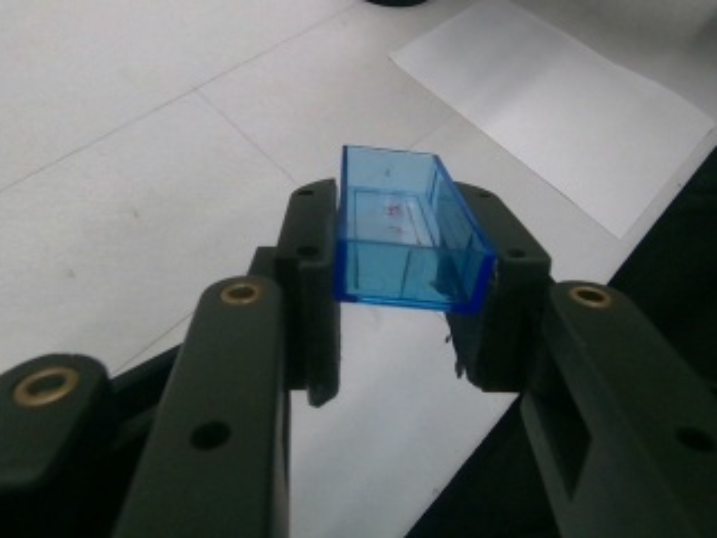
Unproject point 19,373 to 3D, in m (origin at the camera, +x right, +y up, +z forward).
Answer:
(-0.044, -0.014, 0.062)

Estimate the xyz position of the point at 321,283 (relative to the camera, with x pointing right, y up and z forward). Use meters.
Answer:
(-0.006, -0.003, 0.086)

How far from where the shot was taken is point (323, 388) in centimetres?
9.4

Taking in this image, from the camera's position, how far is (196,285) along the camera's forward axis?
0.187 meters

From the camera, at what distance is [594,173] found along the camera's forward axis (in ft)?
0.801

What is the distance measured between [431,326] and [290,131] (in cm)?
11.3

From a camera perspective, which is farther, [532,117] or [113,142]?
[532,117]

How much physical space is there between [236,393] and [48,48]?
0.817 ft

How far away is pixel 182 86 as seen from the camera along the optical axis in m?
0.232

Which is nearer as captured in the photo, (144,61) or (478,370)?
(478,370)

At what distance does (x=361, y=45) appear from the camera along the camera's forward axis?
0.264 m

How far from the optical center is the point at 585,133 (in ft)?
0.842

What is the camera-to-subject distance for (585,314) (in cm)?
7.6

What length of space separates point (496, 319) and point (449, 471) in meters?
0.099

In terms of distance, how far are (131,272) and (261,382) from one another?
0.145m

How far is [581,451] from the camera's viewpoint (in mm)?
75

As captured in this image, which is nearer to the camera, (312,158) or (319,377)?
(319,377)
